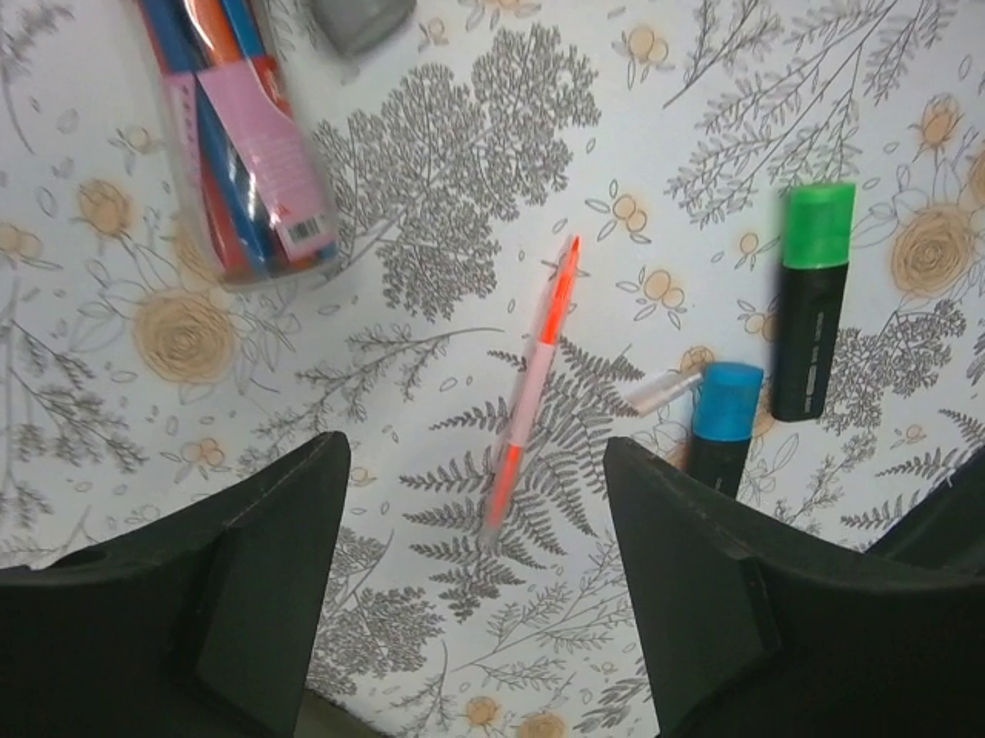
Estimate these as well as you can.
Using clock directions with 12 straight ahead, is the flowered table cover @ x=644, y=126 nearer 3 o'clock or 9 o'clock for someone behind the camera facing the same way?
Answer:
3 o'clock
After a pan to centre the flowered table cover @ x=644, y=126 that stops halfway, on which side of centre does the flowered table cover @ x=644, y=126 remain, right or left?
Answer:
right
